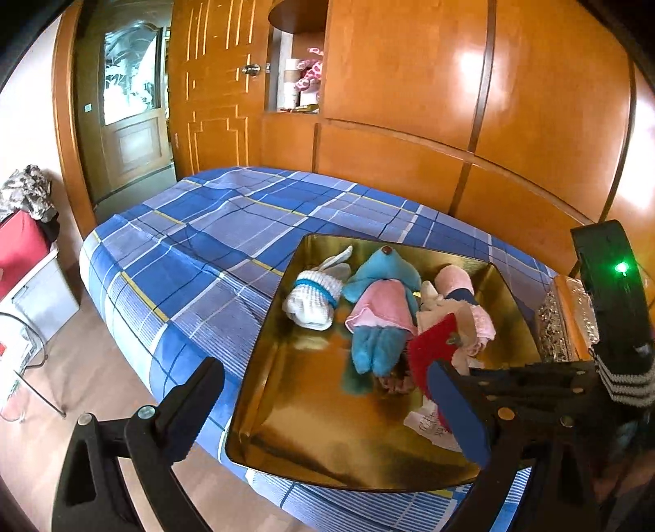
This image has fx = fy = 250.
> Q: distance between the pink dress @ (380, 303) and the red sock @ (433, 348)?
8 centimeters
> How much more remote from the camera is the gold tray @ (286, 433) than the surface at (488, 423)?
12 centimeters
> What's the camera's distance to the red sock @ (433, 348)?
17 centimeters
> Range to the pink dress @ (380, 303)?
24 centimeters
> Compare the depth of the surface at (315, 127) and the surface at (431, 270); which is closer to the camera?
the surface at (431, 270)
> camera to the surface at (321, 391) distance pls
22 centimeters
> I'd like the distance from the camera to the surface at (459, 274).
30 centimeters
